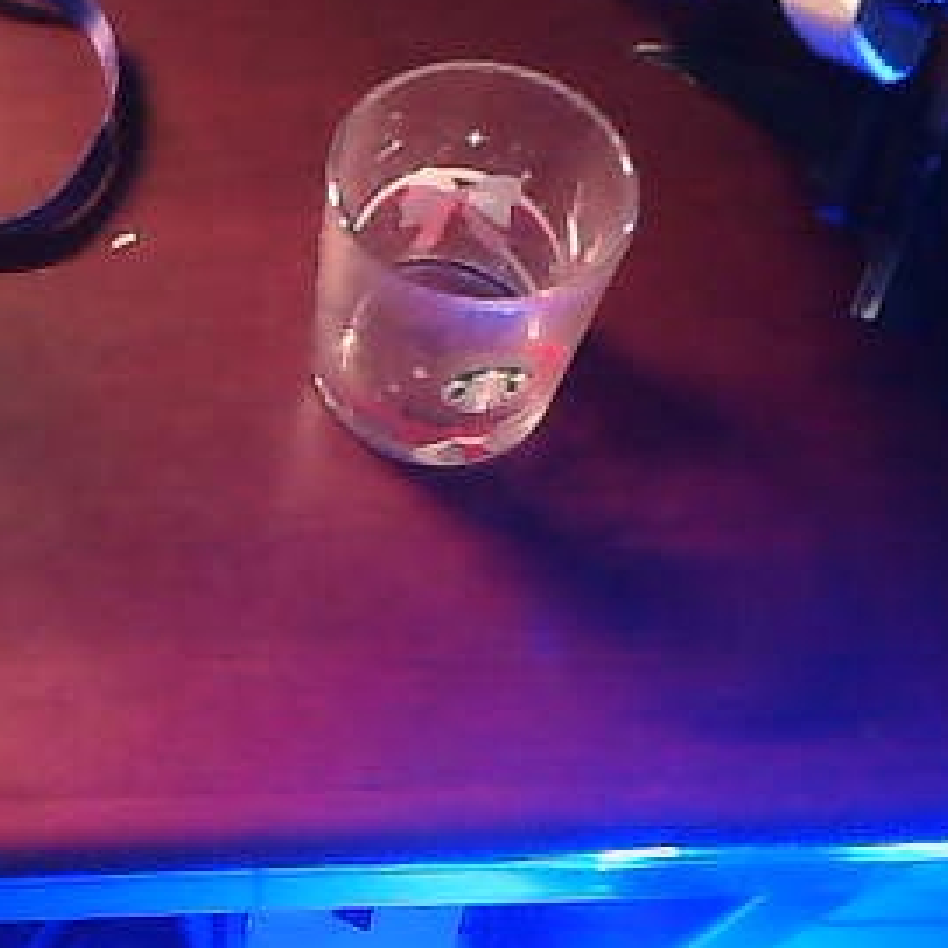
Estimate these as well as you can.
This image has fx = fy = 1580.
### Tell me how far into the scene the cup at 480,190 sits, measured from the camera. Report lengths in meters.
I'd estimate 0.439 m.

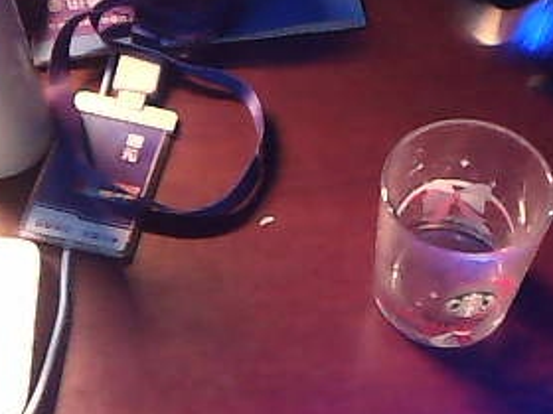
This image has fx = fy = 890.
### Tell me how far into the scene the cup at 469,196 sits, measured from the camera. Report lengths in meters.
I'd estimate 0.442 m.

